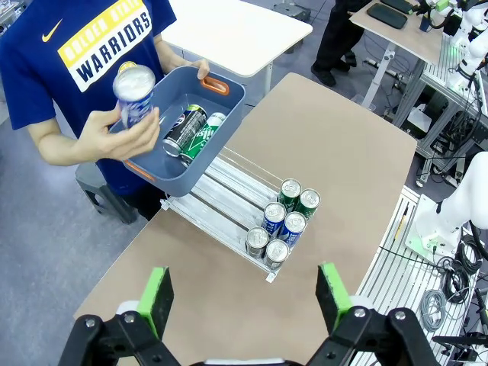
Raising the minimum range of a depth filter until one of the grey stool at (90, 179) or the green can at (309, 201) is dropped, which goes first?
The green can.
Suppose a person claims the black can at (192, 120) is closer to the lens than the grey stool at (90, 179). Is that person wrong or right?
Right.
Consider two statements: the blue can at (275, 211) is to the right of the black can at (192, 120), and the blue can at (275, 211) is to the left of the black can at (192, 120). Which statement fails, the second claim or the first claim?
The second claim.
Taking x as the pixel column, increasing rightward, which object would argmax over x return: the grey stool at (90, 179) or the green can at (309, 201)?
The green can.
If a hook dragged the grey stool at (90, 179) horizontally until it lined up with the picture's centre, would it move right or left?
Right.
